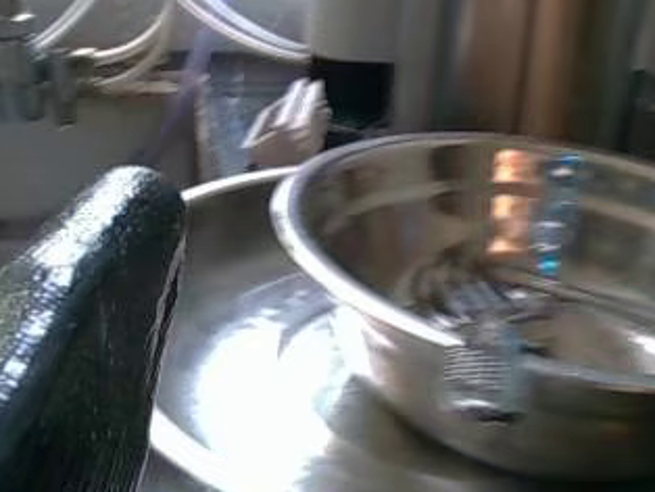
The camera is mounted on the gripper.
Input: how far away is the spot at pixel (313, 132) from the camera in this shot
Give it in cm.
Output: 40.5 centimetres
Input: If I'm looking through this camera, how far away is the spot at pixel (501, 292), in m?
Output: 0.257 metres
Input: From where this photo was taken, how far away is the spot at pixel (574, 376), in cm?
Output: 17.1 centimetres
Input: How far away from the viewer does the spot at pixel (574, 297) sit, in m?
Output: 0.253 metres
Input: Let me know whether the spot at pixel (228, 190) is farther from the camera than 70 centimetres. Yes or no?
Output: No
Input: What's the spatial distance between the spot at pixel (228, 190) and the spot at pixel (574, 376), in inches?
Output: 5.8 inches
